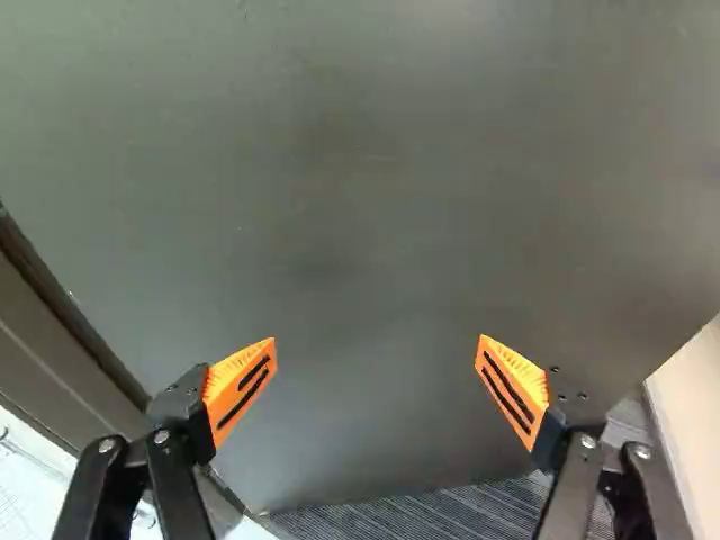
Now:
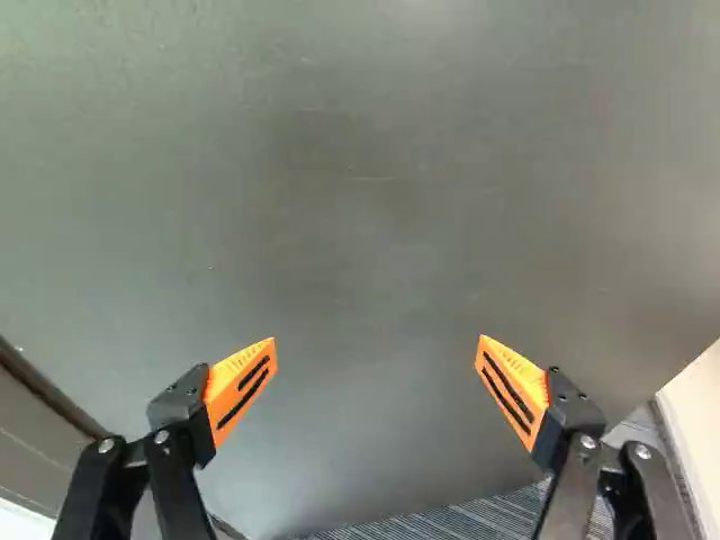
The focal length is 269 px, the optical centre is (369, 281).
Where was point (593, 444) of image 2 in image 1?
on the gripper
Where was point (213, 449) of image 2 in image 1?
on the gripper
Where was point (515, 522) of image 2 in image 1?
[503, 509]
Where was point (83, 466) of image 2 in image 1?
on the gripper
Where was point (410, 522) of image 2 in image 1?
[401, 503]
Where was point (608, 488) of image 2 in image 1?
on the gripper
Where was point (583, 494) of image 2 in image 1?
on the gripper
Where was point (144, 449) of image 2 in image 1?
on the gripper
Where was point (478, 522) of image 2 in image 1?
[466, 506]
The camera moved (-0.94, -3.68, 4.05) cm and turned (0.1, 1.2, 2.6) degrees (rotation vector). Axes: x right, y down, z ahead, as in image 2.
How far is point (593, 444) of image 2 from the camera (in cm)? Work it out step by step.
Match in image 1: it moves with the camera, so can't triangulate
Depth ≈ 10.0 cm
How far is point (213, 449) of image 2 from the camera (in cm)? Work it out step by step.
Match in image 1: it moves with the camera, so can't triangulate
Depth ≈ 12.0 cm
